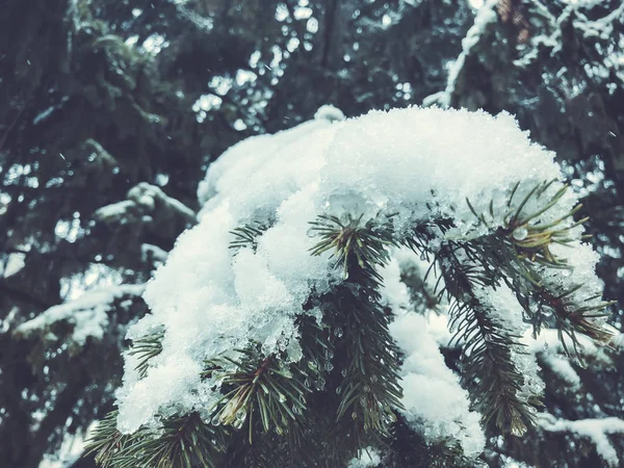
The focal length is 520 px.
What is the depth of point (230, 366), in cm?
27.1
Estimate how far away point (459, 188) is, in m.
0.253
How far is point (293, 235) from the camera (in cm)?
30.9
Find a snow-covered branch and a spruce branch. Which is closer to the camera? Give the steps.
Snow-covered branch: at (81, 314), depth ≈ 90.2 cm
Spruce branch: at (361, 326), depth ≈ 30.0 cm
Depths: 30.0 < 90.2
Answer: spruce branch
